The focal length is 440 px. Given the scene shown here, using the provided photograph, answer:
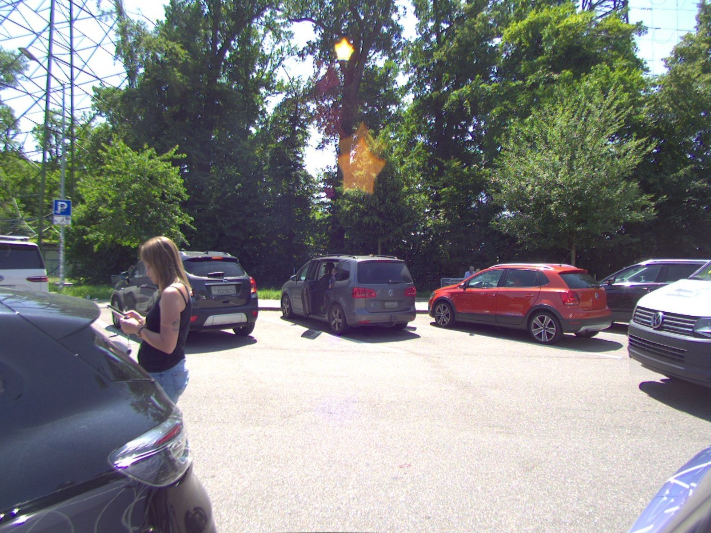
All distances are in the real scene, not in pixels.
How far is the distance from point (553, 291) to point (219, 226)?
69.2 ft

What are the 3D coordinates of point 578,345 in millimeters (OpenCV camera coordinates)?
(4044, 1376, 8298)

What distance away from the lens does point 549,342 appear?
844 centimetres

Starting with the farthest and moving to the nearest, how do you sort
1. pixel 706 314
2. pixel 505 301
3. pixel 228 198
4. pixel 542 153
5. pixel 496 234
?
pixel 228 198 > pixel 496 234 > pixel 542 153 > pixel 505 301 > pixel 706 314

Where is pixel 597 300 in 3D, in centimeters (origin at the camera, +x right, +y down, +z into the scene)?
(447, 61, 846)

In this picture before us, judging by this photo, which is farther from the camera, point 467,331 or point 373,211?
point 373,211

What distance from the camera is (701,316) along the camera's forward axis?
4.73 metres

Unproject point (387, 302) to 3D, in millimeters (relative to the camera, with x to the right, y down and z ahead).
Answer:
(640, 704, 8973)

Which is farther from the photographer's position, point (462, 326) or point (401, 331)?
point (462, 326)

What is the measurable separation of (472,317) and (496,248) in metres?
15.0

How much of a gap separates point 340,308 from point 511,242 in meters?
18.1

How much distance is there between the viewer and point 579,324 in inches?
322

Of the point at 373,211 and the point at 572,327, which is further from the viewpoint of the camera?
the point at 373,211

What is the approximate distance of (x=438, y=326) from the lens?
1030cm

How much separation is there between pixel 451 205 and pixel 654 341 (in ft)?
75.9

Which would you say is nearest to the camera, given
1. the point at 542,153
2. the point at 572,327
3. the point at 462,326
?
the point at 572,327

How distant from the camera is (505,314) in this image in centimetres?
918

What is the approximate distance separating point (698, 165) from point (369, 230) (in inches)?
672

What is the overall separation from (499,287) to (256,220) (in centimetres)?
1906

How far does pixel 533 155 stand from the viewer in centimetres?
2218

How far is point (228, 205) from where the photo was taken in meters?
26.2

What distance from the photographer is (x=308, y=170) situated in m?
26.3

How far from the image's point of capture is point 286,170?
26.6 metres
